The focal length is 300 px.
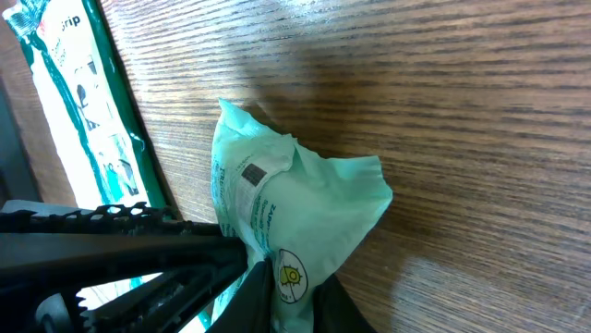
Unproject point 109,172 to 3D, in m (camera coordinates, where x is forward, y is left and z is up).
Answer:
(0.191, 0.118, -0.004)

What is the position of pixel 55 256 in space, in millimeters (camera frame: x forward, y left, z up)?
(78, 62, -24)

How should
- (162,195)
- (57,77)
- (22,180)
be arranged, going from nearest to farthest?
1. (162,195)
2. (57,77)
3. (22,180)

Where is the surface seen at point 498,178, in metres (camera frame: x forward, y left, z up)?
(0.075, -0.052, -0.003)

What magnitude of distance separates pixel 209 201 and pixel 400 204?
0.101m

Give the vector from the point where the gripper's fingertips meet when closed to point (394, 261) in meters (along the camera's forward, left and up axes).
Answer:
(0.006, -0.035, 0.003)

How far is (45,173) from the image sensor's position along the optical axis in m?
0.354

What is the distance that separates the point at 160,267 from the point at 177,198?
8.7cm

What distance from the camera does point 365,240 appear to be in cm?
10.5

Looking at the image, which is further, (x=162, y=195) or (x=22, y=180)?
(x=22, y=180)

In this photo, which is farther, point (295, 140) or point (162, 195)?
point (162, 195)

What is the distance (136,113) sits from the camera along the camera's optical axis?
18.0 cm

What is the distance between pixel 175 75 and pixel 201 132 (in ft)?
0.101

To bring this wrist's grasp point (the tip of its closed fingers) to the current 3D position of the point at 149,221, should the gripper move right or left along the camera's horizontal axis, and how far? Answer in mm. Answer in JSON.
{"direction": "left", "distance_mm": 53}

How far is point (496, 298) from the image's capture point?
0.274 feet

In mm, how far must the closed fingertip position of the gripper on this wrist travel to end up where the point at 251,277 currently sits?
19

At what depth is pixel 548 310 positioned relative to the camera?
7.7 centimetres

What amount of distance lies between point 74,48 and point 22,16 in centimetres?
10.2

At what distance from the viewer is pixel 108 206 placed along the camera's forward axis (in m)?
0.112

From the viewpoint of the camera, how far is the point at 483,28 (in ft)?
0.227

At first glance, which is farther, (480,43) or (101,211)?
(101,211)

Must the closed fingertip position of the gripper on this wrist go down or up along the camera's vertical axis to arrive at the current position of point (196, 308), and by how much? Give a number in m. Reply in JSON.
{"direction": "down", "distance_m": 0.017}

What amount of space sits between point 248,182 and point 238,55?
5.3cm

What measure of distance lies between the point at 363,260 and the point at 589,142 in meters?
0.070

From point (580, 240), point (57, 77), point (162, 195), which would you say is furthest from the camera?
point (57, 77)

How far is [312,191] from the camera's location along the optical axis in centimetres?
9.1

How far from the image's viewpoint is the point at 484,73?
71 millimetres
